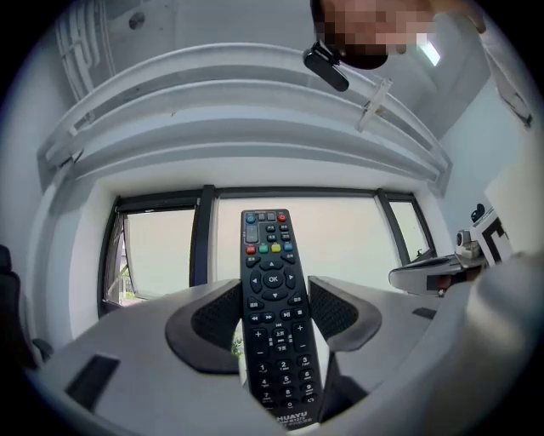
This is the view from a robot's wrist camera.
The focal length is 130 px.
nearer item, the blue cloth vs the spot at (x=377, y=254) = Blue cloth not found.
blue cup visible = NO.
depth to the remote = 9.4 cm.
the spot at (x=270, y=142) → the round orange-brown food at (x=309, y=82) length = Can't see any round orange-brown food.
